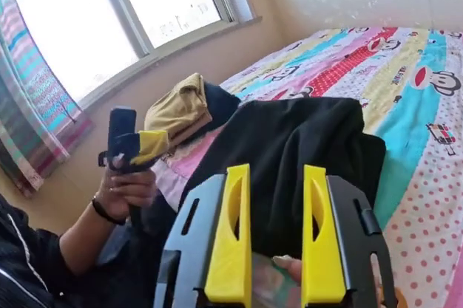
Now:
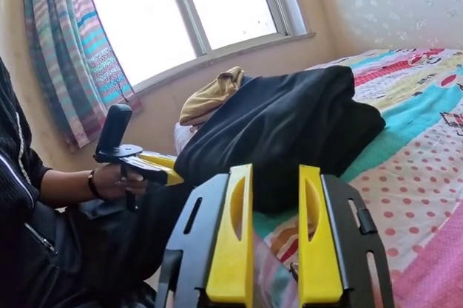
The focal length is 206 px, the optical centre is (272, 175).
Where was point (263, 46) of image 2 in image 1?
[209, 38]
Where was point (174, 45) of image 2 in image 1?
[113, 48]
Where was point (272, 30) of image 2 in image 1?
[215, 18]
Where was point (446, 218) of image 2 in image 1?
[459, 254]
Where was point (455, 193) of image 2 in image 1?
[459, 225]
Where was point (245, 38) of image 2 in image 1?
[188, 30]
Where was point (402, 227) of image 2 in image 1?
[434, 271]
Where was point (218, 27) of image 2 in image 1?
[158, 22]
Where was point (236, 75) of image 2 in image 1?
[198, 86]
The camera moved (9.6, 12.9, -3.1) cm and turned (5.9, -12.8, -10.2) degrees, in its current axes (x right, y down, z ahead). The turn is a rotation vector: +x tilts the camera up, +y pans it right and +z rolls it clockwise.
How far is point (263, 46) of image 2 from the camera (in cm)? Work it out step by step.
Match in image 1: (209, 38)
Lens distortion: too large to triangulate
Depth by eye ≈ 159.5 cm
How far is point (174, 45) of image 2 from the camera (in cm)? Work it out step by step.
Match in image 1: (113, 48)
Lens distortion: too large to triangulate
Depth by eye ≈ 140.3 cm
